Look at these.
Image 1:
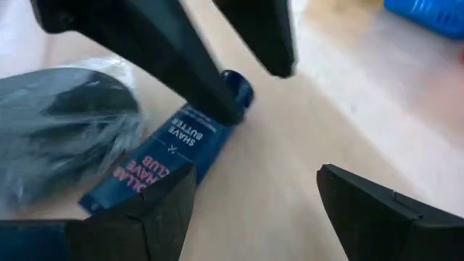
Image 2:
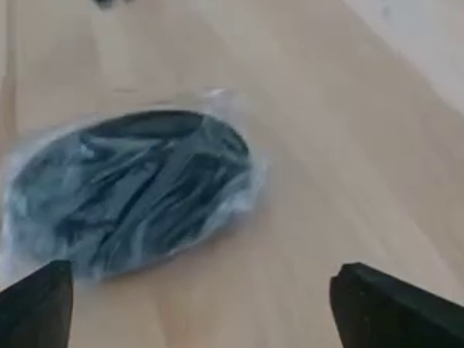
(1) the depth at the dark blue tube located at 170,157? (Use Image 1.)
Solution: 11.3cm
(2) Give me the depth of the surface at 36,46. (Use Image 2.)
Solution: 28.1cm
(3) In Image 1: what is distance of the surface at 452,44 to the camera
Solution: 22.8cm
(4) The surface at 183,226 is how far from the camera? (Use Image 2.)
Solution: 17.5cm
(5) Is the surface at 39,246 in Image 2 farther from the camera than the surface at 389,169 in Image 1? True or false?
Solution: true
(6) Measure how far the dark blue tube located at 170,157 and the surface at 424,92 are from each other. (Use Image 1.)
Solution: 19.1cm
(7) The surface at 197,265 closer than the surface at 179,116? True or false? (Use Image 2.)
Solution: true
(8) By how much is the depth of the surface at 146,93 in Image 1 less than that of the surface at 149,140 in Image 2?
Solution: 3.0cm
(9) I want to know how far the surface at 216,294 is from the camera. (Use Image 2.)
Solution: 16.4cm
